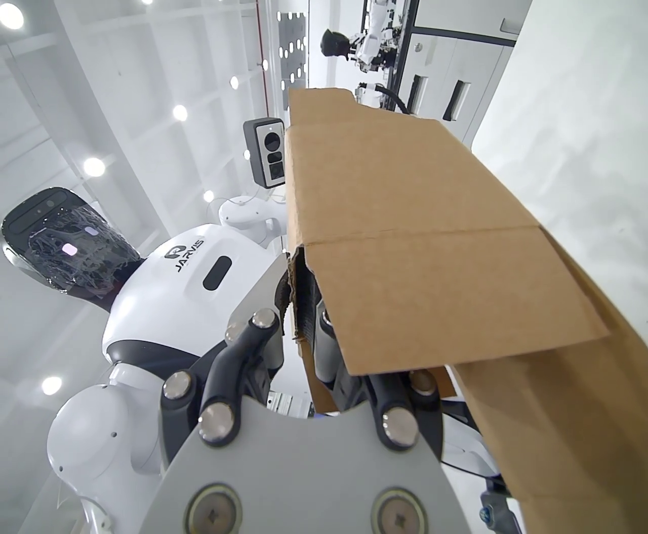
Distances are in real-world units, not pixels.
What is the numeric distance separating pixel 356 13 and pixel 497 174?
19.911ft

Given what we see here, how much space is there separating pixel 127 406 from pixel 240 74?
6121mm

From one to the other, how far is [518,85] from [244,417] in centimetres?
65.3

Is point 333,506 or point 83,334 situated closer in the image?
point 333,506

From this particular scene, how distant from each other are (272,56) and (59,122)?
4.405m

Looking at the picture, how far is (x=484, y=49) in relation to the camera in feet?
1.991

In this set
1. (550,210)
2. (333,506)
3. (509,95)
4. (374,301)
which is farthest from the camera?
(509,95)

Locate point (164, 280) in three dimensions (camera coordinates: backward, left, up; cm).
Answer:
(-36.0, 22.1, -3.0)

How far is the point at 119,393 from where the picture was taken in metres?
0.313

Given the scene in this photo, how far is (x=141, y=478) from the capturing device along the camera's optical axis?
0.272m

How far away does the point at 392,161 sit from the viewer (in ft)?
0.336

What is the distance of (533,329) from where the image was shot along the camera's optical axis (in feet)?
0.217

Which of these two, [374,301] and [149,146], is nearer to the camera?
[374,301]

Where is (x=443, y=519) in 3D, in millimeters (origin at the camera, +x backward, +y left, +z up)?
(-42, -25, -50)

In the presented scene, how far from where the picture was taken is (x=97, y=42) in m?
2.518

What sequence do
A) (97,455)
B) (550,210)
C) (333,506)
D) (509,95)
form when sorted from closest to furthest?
(333,506)
(97,455)
(550,210)
(509,95)

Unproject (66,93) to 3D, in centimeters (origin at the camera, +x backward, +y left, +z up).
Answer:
(-251.5, 280.4, 191.2)

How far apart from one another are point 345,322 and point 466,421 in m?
0.477

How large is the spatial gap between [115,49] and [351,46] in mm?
3077

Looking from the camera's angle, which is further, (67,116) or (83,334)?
(83,334)

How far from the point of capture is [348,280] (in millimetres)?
75

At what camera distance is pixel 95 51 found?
2.519 meters

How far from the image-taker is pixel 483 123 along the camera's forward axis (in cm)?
53.8
